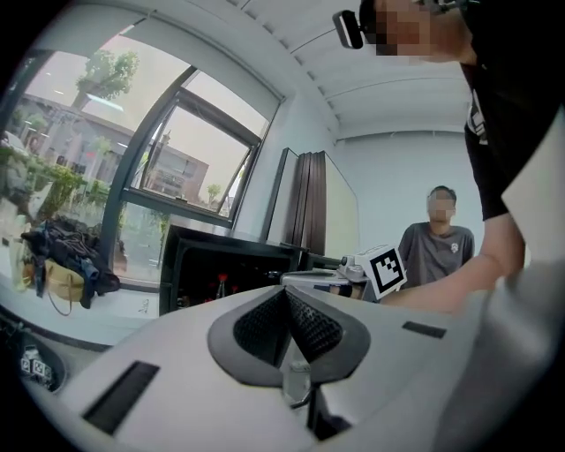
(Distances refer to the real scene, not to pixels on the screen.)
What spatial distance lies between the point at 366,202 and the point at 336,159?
31.97 inches

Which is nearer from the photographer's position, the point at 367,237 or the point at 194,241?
the point at 194,241

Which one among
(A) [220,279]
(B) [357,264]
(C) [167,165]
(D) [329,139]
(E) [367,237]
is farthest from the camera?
(D) [329,139]

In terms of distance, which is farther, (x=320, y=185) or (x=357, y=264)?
(x=320, y=185)

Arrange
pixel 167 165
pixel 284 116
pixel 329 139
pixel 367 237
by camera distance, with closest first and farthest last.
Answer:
pixel 167 165, pixel 284 116, pixel 367 237, pixel 329 139

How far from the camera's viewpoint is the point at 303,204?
910 mm

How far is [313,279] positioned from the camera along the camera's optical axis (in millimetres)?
180

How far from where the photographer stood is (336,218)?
90.3cm

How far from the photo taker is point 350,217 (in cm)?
115.4

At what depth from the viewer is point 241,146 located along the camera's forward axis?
1146mm

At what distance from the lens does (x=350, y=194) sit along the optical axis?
1.255 metres

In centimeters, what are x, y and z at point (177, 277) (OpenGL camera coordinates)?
(-19.4, -9.8, -19.8)

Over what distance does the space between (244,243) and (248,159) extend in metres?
1.096

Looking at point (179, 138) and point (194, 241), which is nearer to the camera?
point (194, 241)

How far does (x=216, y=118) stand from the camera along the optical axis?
0.865 m

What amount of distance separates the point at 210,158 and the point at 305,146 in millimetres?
907

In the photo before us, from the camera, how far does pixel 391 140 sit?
128.6cm

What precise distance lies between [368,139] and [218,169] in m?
1.957

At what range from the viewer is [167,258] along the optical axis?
0.611 feet

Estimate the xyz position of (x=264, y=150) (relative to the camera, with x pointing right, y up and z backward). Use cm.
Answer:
(-17.0, 67.2, -110.9)

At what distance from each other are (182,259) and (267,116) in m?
1.465

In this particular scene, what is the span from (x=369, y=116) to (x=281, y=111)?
123.3 cm

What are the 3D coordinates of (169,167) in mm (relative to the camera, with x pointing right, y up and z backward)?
(-866, 439, -791)
